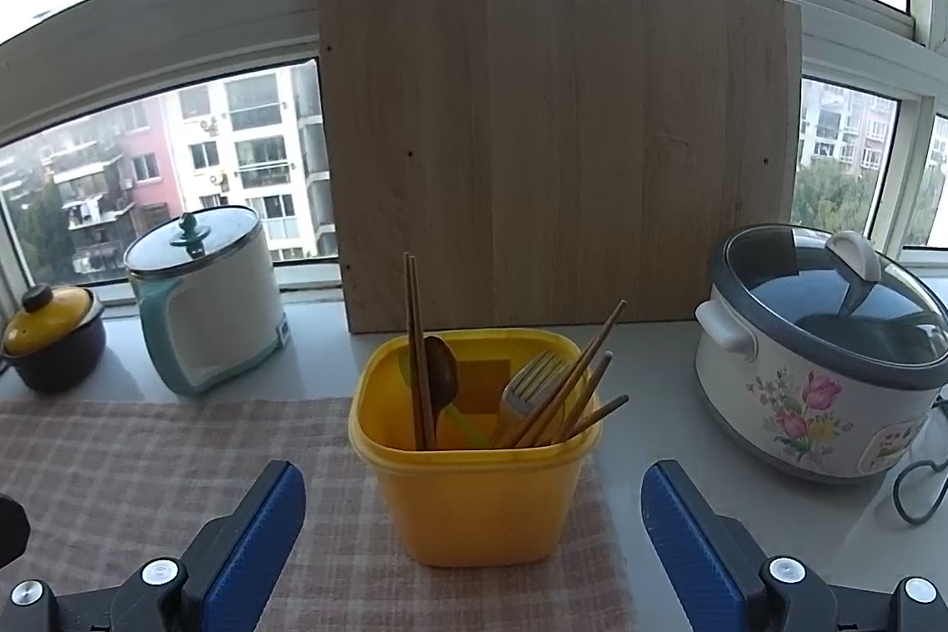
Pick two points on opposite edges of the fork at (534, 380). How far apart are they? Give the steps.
Physical size ≈ 6.2 cm
Edge pixels: (496, 424), (557, 355)
Size in pixels = √((557 − 496)² + (424 − 355)²) = 92 px
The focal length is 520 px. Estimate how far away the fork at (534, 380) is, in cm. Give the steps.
Depth = focal length × physical size / size in pixels = 520 × 6.2 / 92 = 35.0 cm
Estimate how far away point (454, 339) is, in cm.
35.0
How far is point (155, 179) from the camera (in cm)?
61.5
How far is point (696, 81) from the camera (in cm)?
47.7
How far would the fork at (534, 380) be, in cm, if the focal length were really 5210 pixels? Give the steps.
Depth = focal length × physical size / size in pixels = 5210 × 6.2 / 92 = 351.1 cm
